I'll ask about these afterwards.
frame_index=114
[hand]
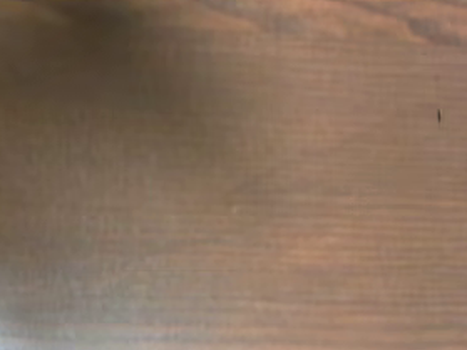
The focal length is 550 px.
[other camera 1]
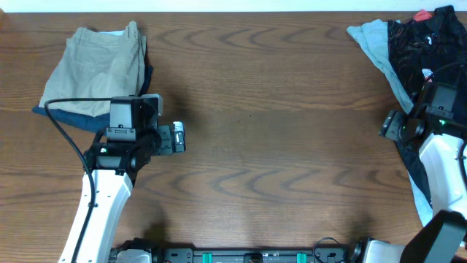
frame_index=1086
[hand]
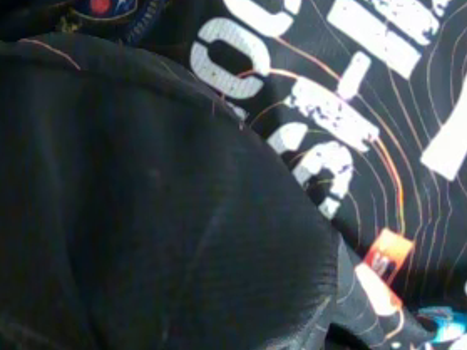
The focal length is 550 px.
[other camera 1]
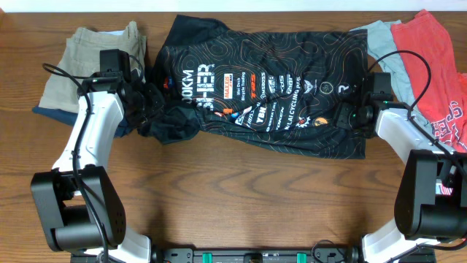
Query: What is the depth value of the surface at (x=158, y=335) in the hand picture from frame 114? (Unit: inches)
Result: 9.1 inches from the camera.
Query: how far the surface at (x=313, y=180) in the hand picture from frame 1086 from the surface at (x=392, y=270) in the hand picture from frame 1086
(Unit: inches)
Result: About 2.9 inches apart.
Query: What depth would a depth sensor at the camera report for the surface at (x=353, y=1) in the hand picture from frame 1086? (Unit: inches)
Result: About 8.5 inches.
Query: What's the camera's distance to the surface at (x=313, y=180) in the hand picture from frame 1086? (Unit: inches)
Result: Approximately 9.1 inches.
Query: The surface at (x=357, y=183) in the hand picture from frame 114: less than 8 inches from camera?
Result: no
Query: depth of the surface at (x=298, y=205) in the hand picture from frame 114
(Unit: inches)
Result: The camera is 10.2 inches from the surface at (x=298, y=205) in the hand picture from frame 114.
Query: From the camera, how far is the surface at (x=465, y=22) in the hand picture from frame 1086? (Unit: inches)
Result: About 9.9 inches.
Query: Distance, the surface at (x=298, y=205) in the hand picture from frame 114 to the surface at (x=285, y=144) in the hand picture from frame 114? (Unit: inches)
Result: Looks like 1.1 inches.
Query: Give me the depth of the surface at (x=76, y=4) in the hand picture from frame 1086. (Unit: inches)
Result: Roughly 6.1 inches.
